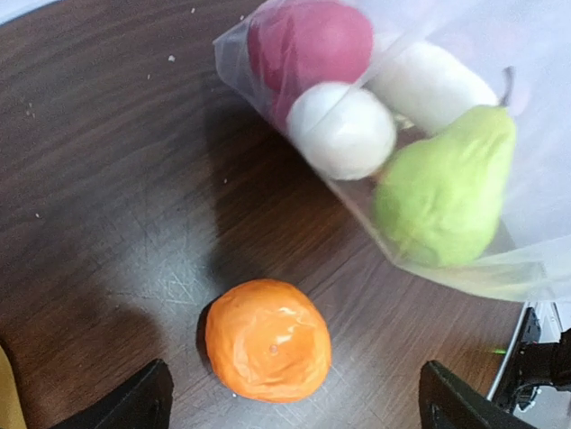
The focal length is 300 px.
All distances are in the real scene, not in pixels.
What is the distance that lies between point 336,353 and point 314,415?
0.181 ft

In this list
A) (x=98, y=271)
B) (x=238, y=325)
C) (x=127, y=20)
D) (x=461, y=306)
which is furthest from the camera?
(x=461, y=306)

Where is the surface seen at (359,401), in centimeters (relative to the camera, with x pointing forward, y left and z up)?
(22.2, -6.4, -16.1)

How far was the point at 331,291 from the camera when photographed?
0.800ft

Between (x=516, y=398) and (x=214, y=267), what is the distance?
0.464 metres

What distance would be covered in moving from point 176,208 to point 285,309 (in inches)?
4.31

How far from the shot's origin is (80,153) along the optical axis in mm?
192

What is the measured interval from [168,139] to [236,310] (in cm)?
14.7

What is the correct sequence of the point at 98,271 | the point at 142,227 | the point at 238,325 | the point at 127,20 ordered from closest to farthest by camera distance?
the point at 238,325 → the point at 98,271 → the point at 142,227 → the point at 127,20

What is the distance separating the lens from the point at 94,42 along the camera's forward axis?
0.220 m

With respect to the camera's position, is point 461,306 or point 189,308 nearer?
point 189,308

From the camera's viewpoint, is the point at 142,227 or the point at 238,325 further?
the point at 142,227

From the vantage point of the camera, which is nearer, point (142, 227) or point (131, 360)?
point (131, 360)

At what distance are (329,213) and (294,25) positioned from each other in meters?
0.166

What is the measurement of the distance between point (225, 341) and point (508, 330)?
1.387 feet

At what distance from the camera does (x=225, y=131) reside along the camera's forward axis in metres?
0.249

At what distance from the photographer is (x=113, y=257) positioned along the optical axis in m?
0.183

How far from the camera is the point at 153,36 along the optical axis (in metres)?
0.248

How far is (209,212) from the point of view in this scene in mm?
222

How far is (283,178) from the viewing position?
257 mm

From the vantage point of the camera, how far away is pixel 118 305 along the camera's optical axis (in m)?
0.176

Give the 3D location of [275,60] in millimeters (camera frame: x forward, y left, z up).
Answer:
(146, 6, 81)

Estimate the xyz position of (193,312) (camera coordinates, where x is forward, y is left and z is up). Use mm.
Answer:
(195, 64, -67)
